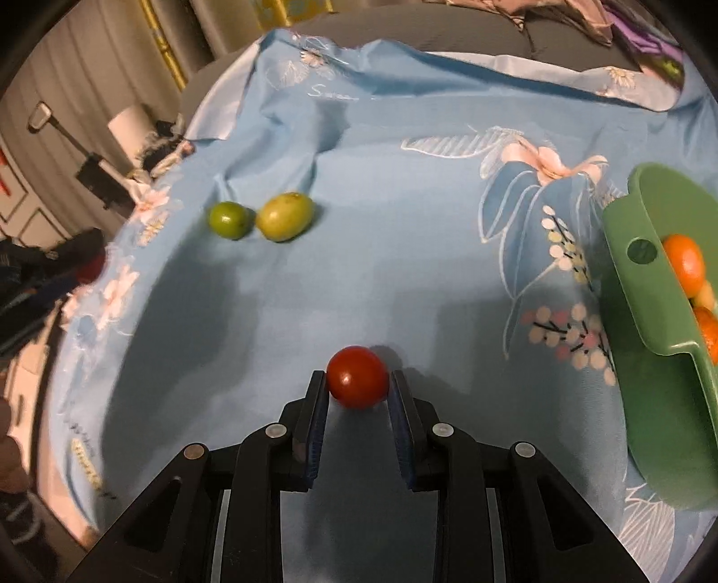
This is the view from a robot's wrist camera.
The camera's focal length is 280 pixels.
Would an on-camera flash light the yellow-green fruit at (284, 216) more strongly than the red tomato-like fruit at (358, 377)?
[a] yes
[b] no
[b]
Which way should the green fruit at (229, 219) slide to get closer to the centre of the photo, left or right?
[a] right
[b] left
[a]
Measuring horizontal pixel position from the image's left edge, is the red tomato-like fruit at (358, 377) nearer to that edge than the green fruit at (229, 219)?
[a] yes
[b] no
[b]
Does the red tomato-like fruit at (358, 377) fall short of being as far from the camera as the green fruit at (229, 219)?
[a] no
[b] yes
[b]
